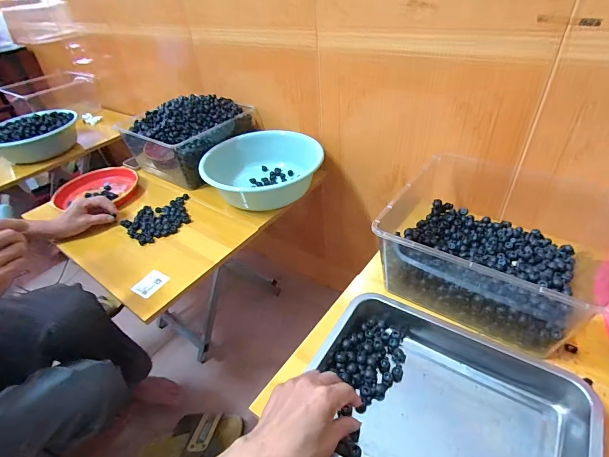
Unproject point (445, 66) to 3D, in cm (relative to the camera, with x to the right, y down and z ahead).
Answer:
(26.3, -30.3, 64.6)

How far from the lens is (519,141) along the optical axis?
63.6 centimetres

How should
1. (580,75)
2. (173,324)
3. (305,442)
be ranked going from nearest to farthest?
(305,442) → (580,75) → (173,324)

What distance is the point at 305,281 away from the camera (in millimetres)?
1228

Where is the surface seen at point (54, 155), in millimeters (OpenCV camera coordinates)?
(-957, -279, 1272)

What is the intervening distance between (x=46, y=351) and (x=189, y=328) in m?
0.566

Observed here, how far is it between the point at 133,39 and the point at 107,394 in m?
1.248

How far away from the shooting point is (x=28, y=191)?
162.6 cm

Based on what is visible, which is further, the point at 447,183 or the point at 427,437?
the point at 447,183

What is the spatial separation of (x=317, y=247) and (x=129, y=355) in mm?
669

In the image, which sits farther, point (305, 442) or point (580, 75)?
point (580, 75)

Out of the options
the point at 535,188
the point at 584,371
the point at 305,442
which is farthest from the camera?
the point at 535,188

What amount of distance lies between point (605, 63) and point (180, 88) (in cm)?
113.9

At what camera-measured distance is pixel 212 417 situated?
89.7 cm

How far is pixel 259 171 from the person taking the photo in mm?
972

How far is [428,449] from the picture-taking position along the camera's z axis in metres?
0.417

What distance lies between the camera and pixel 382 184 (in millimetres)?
861

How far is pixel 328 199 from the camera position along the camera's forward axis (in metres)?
1.014

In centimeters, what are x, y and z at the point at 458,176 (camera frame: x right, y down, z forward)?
(32.5, -11.0, 73.0)

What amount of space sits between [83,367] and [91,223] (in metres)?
0.353

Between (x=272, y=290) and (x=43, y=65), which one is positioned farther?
(x=43, y=65)

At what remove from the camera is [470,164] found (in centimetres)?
70.7

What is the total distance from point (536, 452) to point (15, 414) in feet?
2.585
